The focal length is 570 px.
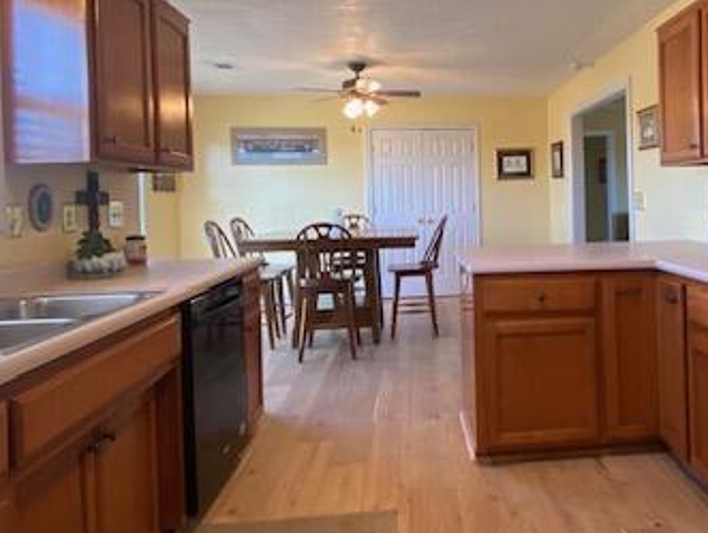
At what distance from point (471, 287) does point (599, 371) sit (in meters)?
0.65

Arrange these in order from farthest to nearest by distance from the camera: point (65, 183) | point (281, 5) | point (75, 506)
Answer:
point (281, 5), point (65, 183), point (75, 506)

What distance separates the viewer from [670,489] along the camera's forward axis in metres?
2.13

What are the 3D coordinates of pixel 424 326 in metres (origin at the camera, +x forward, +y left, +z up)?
(5.23, -0.68, -0.52)

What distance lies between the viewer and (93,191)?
8.99 feet

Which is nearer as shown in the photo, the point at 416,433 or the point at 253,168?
the point at 416,433

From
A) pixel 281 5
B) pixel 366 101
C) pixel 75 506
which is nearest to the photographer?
pixel 75 506

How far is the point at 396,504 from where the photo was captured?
2.32m

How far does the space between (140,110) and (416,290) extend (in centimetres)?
439

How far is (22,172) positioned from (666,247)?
2.79 metres

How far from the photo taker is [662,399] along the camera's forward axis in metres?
2.29

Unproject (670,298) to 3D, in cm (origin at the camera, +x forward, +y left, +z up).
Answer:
(212, -127, -13)

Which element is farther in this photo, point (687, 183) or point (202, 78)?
point (202, 78)

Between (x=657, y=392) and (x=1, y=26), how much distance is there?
288 cm

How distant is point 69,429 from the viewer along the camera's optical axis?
1.52m

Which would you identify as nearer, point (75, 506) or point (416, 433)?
point (75, 506)

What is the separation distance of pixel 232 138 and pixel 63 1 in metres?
4.35

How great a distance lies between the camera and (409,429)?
9.79 ft

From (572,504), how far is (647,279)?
927 millimetres

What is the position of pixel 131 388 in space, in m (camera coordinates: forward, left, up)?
(1.81, 0.58, -0.32)

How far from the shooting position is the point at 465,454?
103 inches

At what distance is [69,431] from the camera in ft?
5.00

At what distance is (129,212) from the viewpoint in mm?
3119
